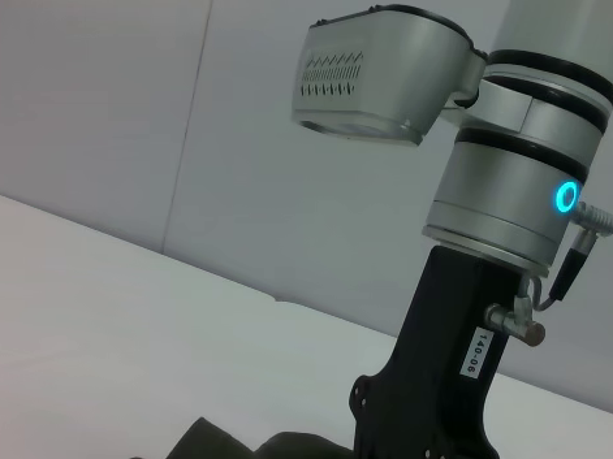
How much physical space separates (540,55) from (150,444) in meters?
0.345

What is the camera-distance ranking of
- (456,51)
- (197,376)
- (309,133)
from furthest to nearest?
1. (309,133)
2. (197,376)
3. (456,51)

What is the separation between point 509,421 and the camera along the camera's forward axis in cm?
73.3

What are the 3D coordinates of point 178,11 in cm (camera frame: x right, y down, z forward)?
(-16.6, -28.5, 104.1)

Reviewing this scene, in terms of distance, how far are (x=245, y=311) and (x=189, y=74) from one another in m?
0.339

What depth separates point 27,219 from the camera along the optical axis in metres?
1.085

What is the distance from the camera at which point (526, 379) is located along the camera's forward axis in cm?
87.3

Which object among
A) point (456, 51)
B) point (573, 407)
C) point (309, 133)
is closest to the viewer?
point (456, 51)

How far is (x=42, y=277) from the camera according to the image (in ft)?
2.771

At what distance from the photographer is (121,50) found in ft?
3.556

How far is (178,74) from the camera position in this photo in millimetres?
1048

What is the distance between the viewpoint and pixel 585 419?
79.4 cm

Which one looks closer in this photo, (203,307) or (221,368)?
(221,368)

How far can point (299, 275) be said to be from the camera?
989 millimetres

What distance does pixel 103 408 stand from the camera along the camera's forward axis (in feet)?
1.846

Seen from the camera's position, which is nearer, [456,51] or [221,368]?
[456,51]

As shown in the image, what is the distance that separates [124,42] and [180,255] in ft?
0.981

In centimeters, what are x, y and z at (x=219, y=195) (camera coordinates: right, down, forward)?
(-11.4, -4.4, 103.3)

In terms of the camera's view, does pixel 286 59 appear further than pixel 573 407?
Yes

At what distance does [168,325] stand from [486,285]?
474 millimetres

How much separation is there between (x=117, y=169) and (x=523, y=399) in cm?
61.8

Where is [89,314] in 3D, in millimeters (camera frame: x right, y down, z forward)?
(-209, 81, 763)

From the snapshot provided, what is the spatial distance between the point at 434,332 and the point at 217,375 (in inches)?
13.27
